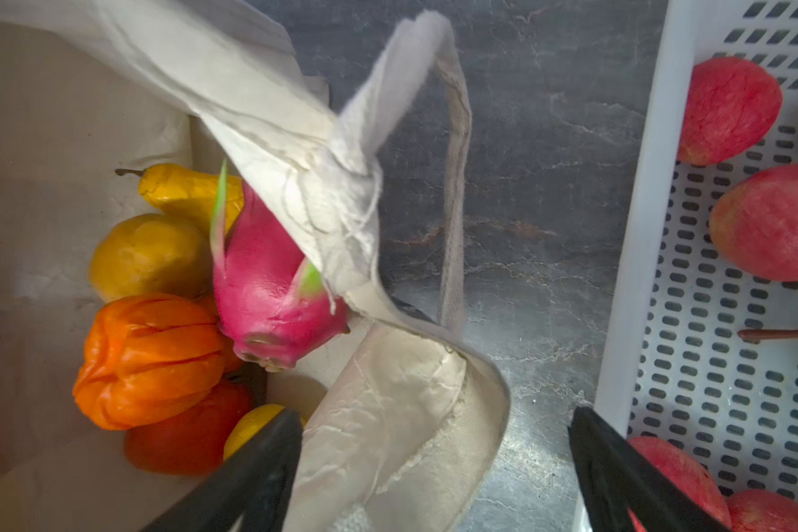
Should a rope on the ribbed orange pumpkin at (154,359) be pulled rightwards to centre it in the frame?

Yes

If your eyes travel down the frame, which of the ribbed orange pumpkin or the small yellow fruit at (150,256) is the final one they meet?

The ribbed orange pumpkin

Turn the image upside down: which of the small yellow fruit at (150,256) or the ribbed orange pumpkin would now appear lower?

The small yellow fruit

